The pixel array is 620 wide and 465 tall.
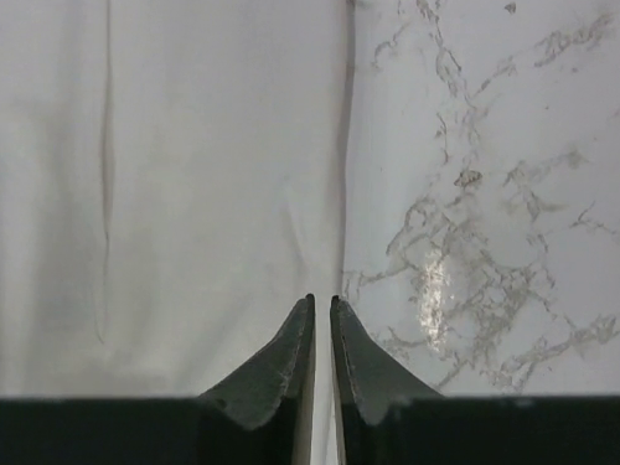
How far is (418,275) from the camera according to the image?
0.236 m

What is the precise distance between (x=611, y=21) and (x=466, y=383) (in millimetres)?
185

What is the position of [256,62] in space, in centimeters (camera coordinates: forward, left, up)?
(24.1, 2.6, 8.3)

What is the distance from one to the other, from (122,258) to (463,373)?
0.602 ft

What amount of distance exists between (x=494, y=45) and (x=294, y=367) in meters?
0.199

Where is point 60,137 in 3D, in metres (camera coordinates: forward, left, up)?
(0.256, 0.129, 0.049)

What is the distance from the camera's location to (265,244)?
245 mm

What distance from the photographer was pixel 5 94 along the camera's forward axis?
259mm

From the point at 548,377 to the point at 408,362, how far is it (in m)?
0.069

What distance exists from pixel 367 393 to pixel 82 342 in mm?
226

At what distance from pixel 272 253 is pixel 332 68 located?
0.313ft

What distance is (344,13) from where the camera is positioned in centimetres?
23.5

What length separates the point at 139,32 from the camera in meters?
0.247

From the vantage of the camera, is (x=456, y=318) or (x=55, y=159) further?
(x=55, y=159)

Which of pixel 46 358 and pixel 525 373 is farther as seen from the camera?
pixel 46 358

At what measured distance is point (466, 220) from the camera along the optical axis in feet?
0.762

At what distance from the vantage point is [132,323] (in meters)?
0.256

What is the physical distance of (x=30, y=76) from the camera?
25.6 centimetres

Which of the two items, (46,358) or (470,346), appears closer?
(470,346)

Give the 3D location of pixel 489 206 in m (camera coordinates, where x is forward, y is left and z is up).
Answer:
(0.230, -0.086, 0.012)

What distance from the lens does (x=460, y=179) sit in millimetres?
232
